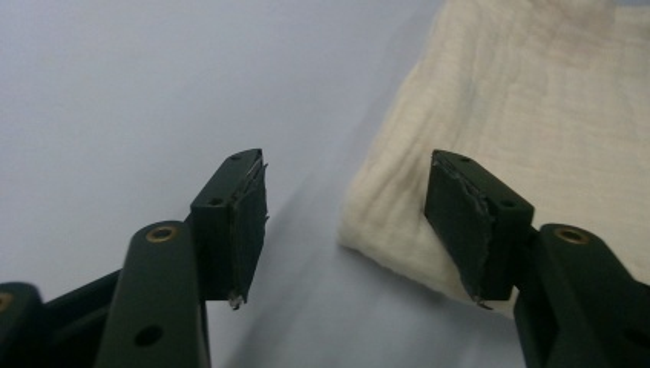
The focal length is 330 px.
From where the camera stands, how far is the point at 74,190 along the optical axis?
5.17 inches

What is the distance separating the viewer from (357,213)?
9.9 centimetres

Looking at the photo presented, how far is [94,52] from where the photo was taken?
0.552ft

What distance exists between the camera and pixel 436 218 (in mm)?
96

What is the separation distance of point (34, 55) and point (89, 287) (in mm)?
166

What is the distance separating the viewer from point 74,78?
0.160 meters

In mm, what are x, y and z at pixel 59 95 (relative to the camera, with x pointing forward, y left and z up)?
(155, 125, 42)

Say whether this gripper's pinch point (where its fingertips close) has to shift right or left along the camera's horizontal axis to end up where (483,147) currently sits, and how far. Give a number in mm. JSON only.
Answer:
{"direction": "right", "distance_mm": 51}

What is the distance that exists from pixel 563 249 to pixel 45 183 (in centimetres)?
17.4

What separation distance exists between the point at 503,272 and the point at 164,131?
13.7cm

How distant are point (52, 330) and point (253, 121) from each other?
10.3 cm

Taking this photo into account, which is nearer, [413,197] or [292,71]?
[413,197]

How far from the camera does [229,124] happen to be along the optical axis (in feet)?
0.478

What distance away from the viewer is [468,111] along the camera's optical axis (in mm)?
132

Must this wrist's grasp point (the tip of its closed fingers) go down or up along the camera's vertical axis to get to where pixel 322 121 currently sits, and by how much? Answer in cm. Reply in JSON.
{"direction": "up", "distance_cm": 2.9}

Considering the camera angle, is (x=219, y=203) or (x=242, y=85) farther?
(x=242, y=85)

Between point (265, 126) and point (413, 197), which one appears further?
point (265, 126)

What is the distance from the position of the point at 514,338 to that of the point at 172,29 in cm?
20.3

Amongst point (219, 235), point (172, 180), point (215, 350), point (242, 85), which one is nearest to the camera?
point (219, 235)

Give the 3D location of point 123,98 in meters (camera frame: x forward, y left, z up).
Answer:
(0.154, 0.094, 0.040)

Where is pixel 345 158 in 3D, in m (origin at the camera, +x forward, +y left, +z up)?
(0.137, -0.008, 0.010)

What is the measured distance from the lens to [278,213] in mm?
126

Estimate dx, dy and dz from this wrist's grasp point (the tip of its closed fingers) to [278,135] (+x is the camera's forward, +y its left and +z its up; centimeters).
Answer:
(3.1, 3.0, 2.3)

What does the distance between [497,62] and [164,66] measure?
0.519ft

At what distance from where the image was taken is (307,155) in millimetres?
138

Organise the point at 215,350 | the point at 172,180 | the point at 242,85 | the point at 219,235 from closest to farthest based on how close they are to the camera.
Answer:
the point at 219,235
the point at 215,350
the point at 172,180
the point at 242,85

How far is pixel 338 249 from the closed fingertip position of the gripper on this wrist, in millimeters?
23
